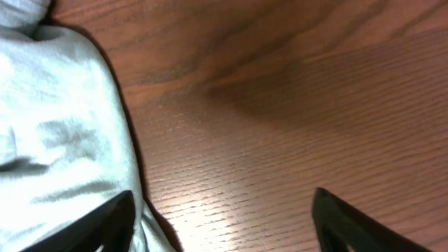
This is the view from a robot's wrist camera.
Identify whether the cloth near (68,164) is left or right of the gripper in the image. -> left
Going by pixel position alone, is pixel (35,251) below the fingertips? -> yes
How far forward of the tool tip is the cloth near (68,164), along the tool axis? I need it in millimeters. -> 77
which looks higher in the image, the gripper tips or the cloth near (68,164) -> the cloth near (68,164)
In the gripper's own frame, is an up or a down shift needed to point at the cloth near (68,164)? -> down
